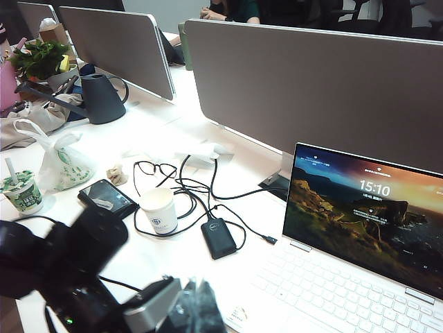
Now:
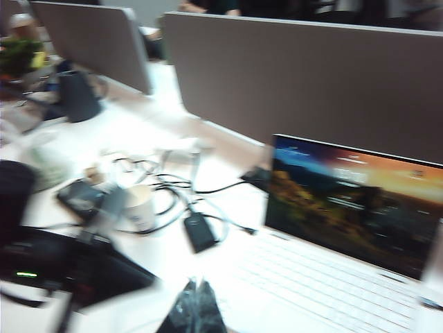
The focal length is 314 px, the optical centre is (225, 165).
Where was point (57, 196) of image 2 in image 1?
[81, 195]
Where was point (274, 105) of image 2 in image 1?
[296, 114]
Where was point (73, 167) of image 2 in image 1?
[95, 168]
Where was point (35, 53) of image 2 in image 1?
[61, 56]
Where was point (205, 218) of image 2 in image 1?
[224, 224]
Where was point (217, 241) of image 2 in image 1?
[236, 248]
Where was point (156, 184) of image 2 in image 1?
[175, 187]
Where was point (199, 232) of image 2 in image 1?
[217, 237]
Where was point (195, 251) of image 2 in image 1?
[214, 257]
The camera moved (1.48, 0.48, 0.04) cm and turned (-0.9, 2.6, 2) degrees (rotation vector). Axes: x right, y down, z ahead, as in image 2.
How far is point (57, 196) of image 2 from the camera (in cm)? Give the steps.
Same point in image 1: (81, 195)
Lens distortion: small
With the camera's turn undone = (81, 195) rotated by (0.9, -2.6, -2) degrees = (65, 196)
Parallax in x = 65 - 57 = 8 px, too small to triangulate
Depth by eye ≈ 82.8 cm
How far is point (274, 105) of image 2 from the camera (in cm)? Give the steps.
Same point in image 1: (296, 114)
Lens distortion: small
With the camera's turn undone = (296, 114) rotated by (0.9, -2.6, -2) degrees = (279, 107)
Parallax in x = 279 - 274 = 5 px, too small to triangulate
Depth by eye ≈ 77.5 cm
